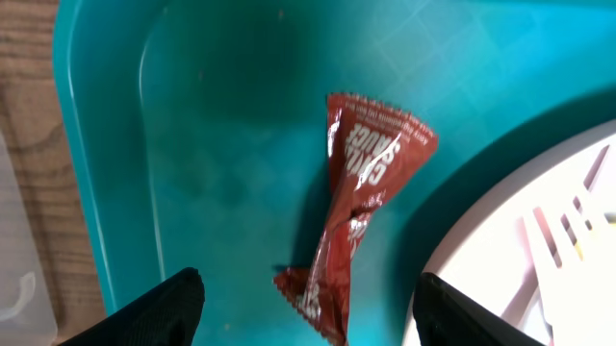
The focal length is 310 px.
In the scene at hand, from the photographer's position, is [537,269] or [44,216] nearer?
[537,269]

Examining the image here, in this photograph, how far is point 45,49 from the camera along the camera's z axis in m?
0.098

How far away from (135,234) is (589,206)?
0.503 ft

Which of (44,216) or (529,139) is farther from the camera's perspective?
(44,216)

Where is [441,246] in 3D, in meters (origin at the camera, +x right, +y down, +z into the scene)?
(0.045, 0.025, 0.107)

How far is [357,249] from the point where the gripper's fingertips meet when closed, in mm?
30

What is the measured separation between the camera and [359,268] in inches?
4.83

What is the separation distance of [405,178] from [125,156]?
0.092m

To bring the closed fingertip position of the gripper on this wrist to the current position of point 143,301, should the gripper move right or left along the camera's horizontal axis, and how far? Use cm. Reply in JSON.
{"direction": "left", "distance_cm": 3.6}

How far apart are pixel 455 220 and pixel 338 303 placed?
0.051 meters

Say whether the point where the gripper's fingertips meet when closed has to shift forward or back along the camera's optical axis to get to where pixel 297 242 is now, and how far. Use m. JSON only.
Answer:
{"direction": "forward", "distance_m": 0.025}

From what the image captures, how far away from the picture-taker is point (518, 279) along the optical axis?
0.359 ft

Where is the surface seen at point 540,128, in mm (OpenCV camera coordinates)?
(74, -15, 99)

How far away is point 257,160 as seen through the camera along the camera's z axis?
0.108 metres

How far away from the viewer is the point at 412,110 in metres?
0.099

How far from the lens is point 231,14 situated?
0.091 m

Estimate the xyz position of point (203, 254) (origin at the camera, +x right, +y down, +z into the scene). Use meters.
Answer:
(-0.042, 0.032, 0.125)

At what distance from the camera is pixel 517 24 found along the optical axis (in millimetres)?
88

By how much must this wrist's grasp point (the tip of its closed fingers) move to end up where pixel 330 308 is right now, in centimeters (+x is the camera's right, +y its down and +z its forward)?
(0.8, 1.1, 0.9)

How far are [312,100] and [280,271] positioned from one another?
0.069 metres

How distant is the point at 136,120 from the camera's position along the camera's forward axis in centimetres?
10.3

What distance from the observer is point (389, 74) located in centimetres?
9.5

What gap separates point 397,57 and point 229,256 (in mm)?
94

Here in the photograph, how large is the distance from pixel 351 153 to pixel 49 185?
0.377 feet
